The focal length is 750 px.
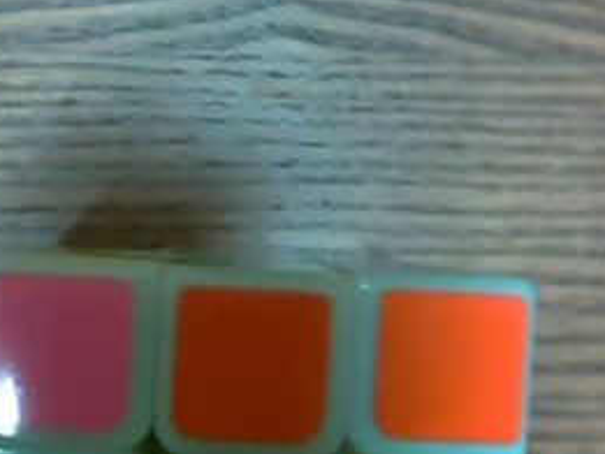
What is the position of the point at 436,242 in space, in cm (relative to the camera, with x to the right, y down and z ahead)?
(2.2, 0.3, 13.5)

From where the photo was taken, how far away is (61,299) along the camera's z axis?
0.068 metres

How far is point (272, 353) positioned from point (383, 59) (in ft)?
0.246

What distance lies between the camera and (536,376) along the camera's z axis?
0.453ft

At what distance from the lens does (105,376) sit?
0.226 feet

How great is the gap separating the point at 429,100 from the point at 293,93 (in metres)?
0.024

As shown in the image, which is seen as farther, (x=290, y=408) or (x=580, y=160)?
(x=580, y=160)

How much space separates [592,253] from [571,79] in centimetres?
3.0

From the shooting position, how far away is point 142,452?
0.229ft

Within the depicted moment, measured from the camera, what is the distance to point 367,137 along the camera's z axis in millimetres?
132

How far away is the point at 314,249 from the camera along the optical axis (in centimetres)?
13.1

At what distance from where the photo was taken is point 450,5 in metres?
0.135

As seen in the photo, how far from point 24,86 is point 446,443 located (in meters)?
0.088

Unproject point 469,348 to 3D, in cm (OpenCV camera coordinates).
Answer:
(1.6, 1.2, 7.6)

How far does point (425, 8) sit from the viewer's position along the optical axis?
134mm

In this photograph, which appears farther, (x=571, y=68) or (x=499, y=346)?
(x=571, y=68)

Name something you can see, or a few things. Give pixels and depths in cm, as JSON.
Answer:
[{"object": "colour-tiled puzzle cube", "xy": [253, 448], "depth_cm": 7.2}]
